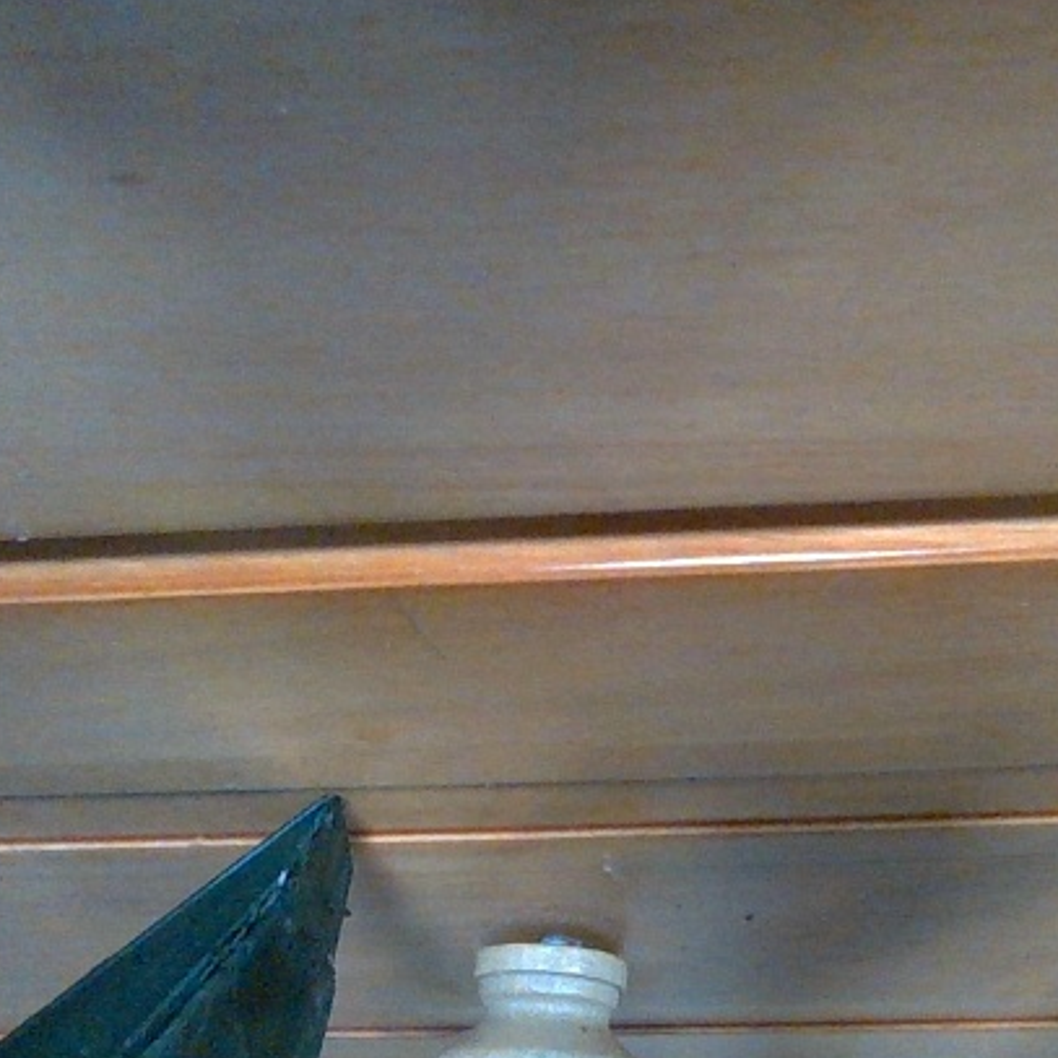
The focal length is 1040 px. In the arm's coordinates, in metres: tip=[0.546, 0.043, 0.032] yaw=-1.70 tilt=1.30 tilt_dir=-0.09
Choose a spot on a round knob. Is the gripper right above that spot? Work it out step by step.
Round knob: at (539, 1054)
Spot straight below the gripper: (747, 816)
Error right in the picture ≈ -0.025 m
Error up in the picture ≈ -0.012 m
Picture right, in the arm's axes = (cos(yaw), sin(yaw)) = (cos(-1.70), sin(-1.70)) = (-0.129, -0.992)
Picture up, in the arm's axes = (-sin(yaw), cos(yaw)) = (0.992, -0.129)
Move = error right · picture right + error up · picture up = -0.025 · (-0.129, -0.992) + (-0.012) · (0.992, -0.129) = (-0.009, 0.026) m
Goal = tip + move = (0.546, 0.043) + (-0.009, 0.026) = (0.537, 0.069) m
Length of the move = √((-0.009)² + 0.026²) = 0.028 m
Lined up (within 0.02 m)? 0.028 ≥ 0.02, so no
